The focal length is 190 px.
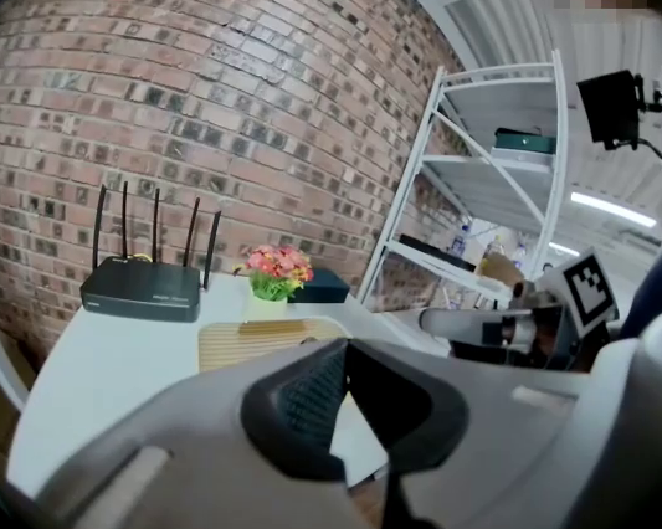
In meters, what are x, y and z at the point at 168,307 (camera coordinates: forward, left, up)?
(0.289, 0.306, -0.086)

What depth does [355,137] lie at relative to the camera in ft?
1.911

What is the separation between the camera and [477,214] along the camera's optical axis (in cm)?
110.0

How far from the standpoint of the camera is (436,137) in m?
0.769

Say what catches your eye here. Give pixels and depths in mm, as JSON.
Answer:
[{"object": "tray", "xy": [261, 340], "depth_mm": 227}]

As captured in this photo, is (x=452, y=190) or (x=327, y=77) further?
(x=452, y=190)

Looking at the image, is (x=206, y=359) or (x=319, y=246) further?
(x=319, y=246)

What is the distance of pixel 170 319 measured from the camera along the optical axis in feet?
0.981

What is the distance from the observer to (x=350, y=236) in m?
0.756

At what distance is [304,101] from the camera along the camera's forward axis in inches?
17.75

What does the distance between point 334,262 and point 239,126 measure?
1.918ft

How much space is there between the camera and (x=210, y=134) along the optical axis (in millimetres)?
380

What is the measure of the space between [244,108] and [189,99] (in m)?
0.151

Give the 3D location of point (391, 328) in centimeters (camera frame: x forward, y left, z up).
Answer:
(89.7, -30.2, -32.5)

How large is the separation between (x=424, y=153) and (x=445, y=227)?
0.578 m

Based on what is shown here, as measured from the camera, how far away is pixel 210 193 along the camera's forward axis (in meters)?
0.447

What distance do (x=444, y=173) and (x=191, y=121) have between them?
995 millimetres

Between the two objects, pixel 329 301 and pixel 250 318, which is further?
pixel 329 301
